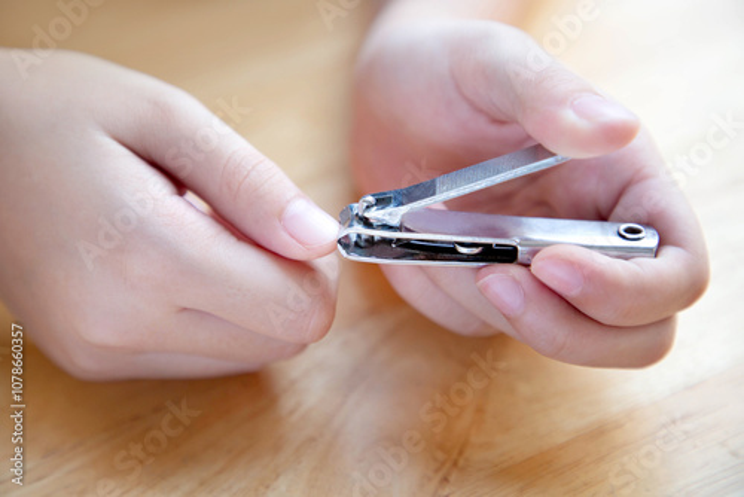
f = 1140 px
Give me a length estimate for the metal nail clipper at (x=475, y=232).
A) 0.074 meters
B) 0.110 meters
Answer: A
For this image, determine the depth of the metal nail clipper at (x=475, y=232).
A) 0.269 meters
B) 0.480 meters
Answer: A
